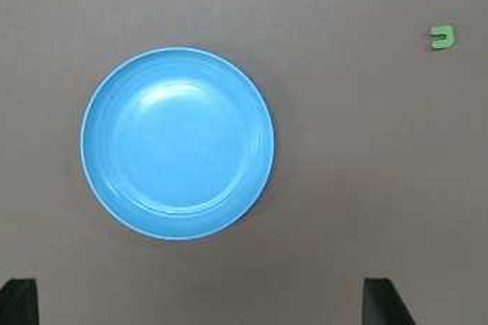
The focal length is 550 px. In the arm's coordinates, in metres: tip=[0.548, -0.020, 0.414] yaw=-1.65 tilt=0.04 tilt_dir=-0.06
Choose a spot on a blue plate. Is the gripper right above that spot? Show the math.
Blue plate: at (178, 128)
Spot straight below the gripper: (228, 121)
Gap right in the picture ≈ -0.054 m
Gap up in the picture ≈ -0.005 m
Picture right, in the arm's axes = (cos(yaw), sin(yaw)) = (cos(-1.65), sin(-1.65)) = (-0.079, -0.997)
Picture up, in the arm's axes = (-sin(yaw), cos(yaw)) = (0.997, -0.079)
Move = gap right * picture right + gap up * picture up = -0.054 * (-0.079, -0.997) + (-0.005) * (0.997, -0.079) = (-0.001, 0.054) m
Target = tip + move = (0.548, -0.020) + (-0.001, 0.054) = (0.547, 0.034) m
Length of the move = sqrt((-0.001)^2 + 0.054^2) = 0.054 m
Lined up (within 0.02 m)? 0.054 >= 0.02, so no
